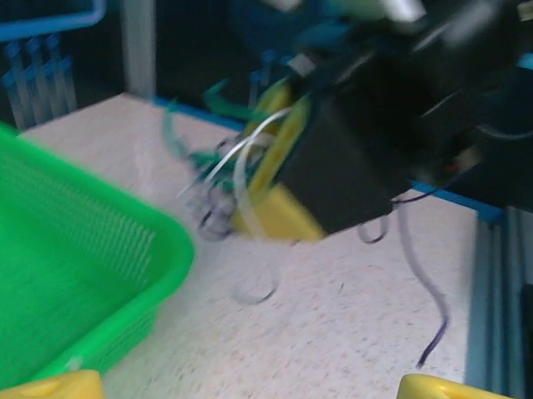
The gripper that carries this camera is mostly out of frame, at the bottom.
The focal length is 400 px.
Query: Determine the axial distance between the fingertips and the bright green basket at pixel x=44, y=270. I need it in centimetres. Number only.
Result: 28.8
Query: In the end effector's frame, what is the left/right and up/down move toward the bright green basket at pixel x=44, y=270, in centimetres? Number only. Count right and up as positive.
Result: [-21.3, -13.8]
